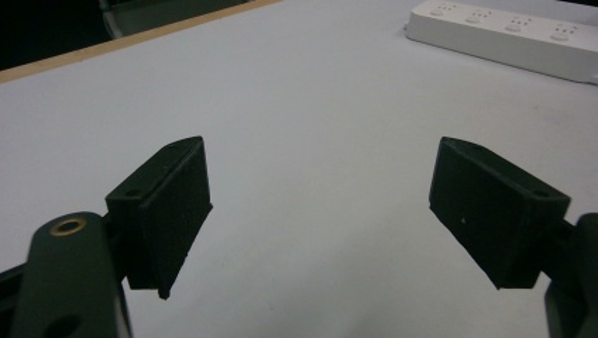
| point-to-point distance the point at [258, 82]–the power strip at pixel [508, 35] | 27.2 cm |
| the point at [105, 103] z distance from camera | 32.3 cm |
| farther one between the point at [258, 82] and the point at [172, 227] | the point at [258, 82] |
| estimated depth of the power strip at pixel [508, 35] | 32.3 cm |
